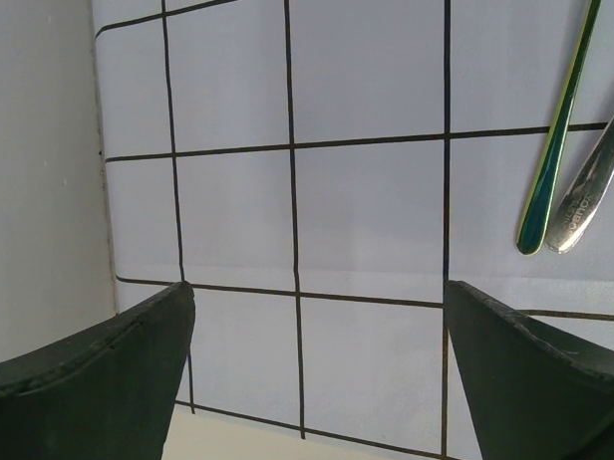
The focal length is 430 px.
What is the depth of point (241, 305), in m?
0.262
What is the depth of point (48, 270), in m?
0.306
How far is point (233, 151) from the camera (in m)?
0.251
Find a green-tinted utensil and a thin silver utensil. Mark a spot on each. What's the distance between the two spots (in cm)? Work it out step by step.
Green-tinted utensil: pixel (537, 208), depth ≈ 19.1 cm
Thin silver utensil: pixel (575, 211), depth ≈ 18.6 cm
Difference across the image ≈ 1.4 cm
Depth difference = 19.1 - 18.6 = 0.5 cm
Straight-line distance = √(difference across the image² + depth difference²) = √(1.4² + 0.5²) = 1.5 cm
